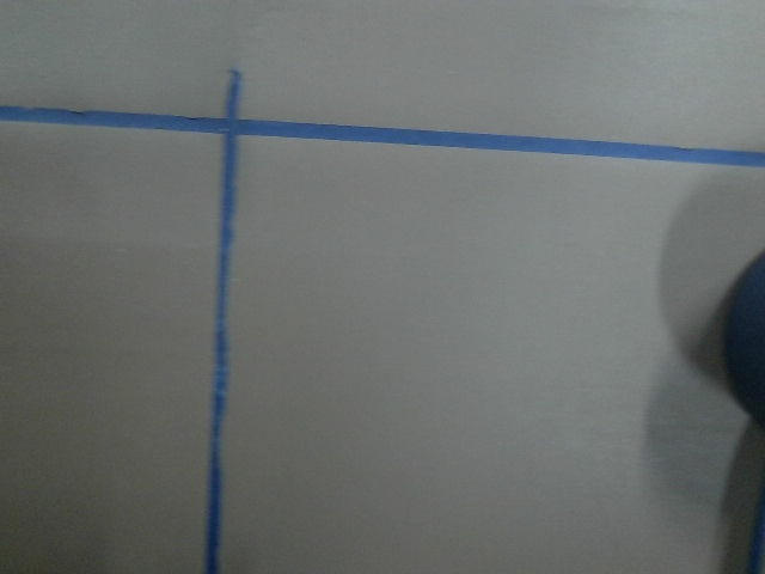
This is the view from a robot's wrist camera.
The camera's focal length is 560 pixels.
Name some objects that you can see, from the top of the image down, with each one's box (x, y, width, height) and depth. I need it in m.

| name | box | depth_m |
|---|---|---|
| blue tape strip | [206, 71, 34, 503] | 0.373 |
| blue tape strip | [0, 106, 765, 61] | 0.366 |

